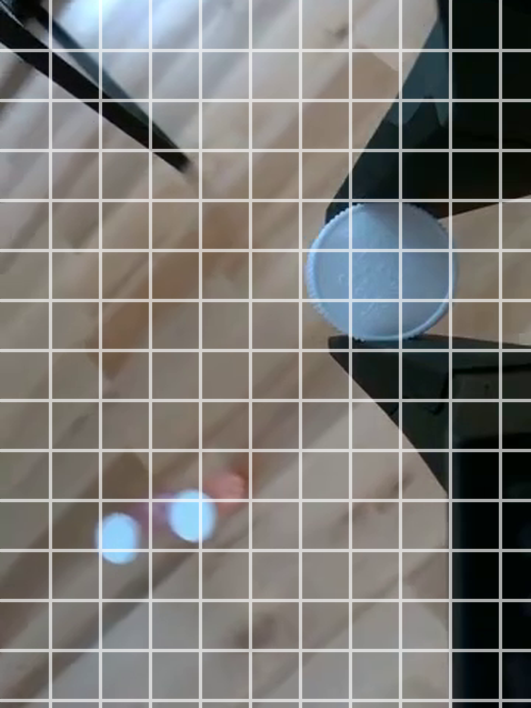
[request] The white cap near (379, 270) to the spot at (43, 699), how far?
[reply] 17.5 in
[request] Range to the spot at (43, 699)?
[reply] 14.8 in
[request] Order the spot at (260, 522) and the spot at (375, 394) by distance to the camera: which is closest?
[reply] the spot at (375, 394)
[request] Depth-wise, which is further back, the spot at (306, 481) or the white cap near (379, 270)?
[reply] the spot at (306, 481)
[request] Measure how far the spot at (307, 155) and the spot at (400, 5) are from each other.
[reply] 4.3 in
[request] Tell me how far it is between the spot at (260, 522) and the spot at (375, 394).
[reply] 10.3 in
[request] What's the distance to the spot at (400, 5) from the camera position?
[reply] 11.3 in
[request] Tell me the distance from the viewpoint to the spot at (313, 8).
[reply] 12.0 in
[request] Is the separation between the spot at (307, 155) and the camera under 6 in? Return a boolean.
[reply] false
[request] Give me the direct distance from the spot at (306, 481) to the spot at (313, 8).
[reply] 12.4 in
